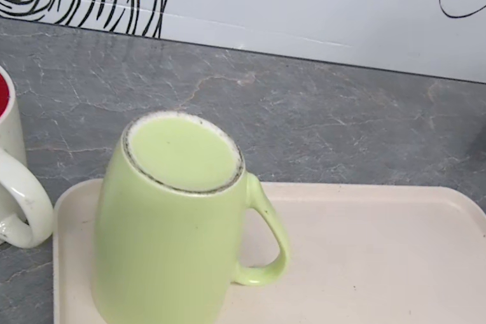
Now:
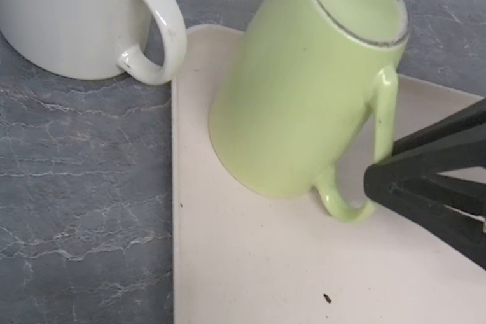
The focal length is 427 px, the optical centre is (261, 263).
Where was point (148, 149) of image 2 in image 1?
[34, 308]
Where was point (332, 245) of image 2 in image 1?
out of view
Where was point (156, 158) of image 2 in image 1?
[42, 316]
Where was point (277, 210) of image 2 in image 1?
out of view
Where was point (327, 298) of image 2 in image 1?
out of view
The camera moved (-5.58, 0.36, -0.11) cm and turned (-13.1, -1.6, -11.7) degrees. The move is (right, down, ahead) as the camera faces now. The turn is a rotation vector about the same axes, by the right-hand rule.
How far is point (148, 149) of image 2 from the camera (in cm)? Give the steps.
In image 1: (34, 308)
Lens distortion: small, but non-square pixels can throw off triangulation
Estimated depth: about 24.8 cm
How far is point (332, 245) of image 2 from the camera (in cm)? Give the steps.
In image 1: out of view, so can't triangulate
Estimated depth: about 27.2 cm
